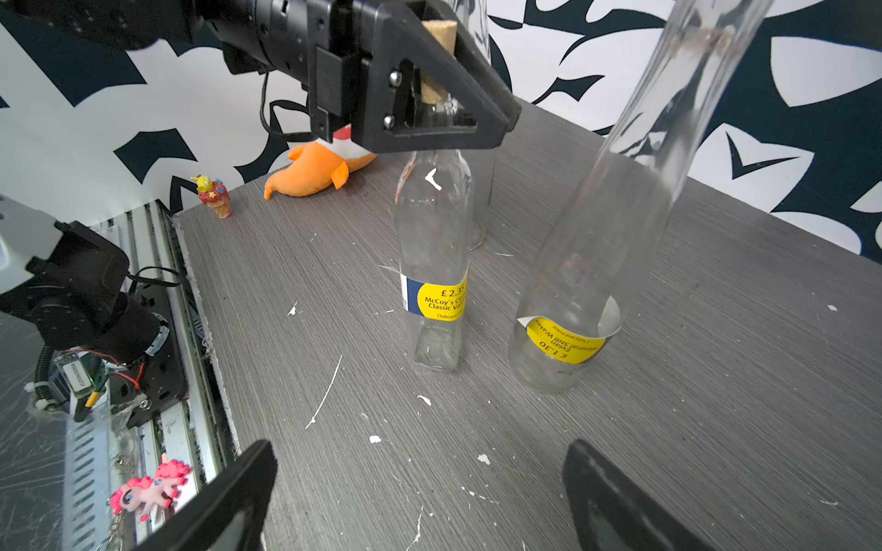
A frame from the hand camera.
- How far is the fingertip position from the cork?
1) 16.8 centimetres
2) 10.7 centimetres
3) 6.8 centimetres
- 1
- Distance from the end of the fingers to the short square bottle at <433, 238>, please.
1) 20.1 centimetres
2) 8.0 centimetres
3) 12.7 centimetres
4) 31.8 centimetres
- 3
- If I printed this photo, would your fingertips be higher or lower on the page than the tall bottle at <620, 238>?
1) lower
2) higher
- 1
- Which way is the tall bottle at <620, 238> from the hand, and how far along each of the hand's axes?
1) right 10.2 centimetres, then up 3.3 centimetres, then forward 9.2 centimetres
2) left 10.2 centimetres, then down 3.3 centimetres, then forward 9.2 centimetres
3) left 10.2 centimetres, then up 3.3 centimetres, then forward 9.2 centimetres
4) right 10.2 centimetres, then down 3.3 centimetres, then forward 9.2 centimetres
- 1
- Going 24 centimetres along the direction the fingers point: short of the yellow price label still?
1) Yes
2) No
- 2
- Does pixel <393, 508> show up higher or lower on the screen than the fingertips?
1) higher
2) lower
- 2
